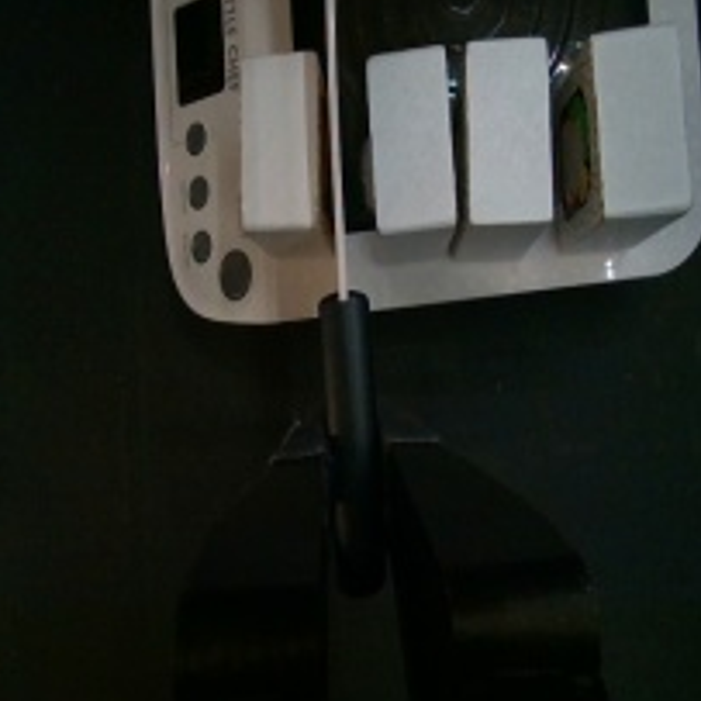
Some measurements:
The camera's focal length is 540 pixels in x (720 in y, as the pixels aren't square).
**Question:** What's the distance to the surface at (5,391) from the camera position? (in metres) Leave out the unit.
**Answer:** 0.22

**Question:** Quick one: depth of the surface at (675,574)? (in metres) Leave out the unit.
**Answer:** 0.20

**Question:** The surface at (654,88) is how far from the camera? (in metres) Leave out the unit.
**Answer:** 0.14

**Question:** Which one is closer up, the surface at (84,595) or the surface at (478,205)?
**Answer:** surface at (478,205)

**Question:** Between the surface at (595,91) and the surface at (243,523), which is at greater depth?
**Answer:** surface at (595,91)

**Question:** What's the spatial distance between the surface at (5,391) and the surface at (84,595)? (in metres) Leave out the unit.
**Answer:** 0.07

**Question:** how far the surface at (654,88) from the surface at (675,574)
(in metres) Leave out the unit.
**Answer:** 0.13

